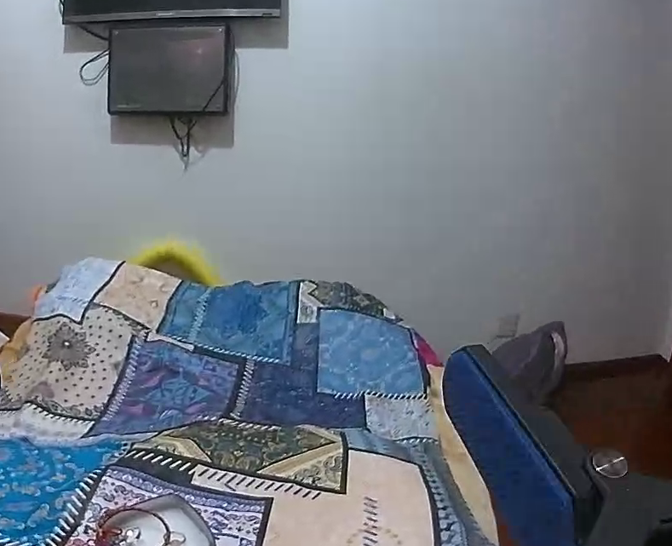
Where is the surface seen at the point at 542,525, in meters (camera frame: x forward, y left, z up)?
(0.088, -0.042, -0.049)

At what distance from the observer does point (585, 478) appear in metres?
0.085

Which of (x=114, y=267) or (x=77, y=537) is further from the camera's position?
(x=114, y=267)

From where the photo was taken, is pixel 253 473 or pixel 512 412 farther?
pixel 253 473

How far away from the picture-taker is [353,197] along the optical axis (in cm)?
172.5

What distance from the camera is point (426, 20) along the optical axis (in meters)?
1.577

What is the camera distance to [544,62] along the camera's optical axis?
5.412 ft

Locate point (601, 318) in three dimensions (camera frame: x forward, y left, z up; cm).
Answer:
(196.4, -109.9, -21.1)

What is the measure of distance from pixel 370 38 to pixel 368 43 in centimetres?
1.7

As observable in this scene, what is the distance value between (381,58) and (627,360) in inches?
63.56

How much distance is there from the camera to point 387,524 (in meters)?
0.491

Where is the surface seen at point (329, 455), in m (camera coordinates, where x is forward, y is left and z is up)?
(0.591, 0.001, -0.212)

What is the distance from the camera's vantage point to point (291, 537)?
0.461 meters

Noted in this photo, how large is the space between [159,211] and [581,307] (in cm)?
163.1

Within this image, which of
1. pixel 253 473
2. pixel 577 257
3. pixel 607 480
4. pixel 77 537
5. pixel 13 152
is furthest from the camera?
pixel 577 257

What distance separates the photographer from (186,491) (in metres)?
0.491

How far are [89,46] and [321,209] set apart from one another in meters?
0.959

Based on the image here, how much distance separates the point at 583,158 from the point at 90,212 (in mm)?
1777

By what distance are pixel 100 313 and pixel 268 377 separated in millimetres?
329

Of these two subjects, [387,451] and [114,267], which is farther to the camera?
[114,267]

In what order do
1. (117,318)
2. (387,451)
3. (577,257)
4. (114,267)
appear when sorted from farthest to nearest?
1. (577,257)
2. (114,267)
3. (117,318)
4. (387,451)

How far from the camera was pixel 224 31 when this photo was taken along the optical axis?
1.466m

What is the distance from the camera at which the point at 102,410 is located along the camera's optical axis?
73.7cm
